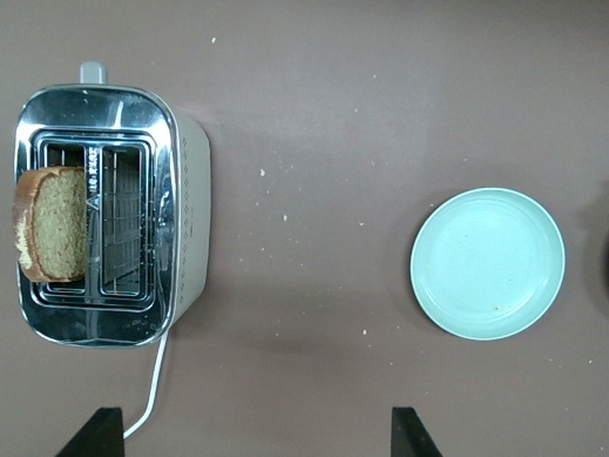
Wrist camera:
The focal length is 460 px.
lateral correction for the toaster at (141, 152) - left: 12.3 cm
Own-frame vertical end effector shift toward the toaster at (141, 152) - up
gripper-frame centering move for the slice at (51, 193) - left: 19.8 cm, up: 8.7 cm
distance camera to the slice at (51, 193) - 39.7 cm
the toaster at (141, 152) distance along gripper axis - 25.9 cm
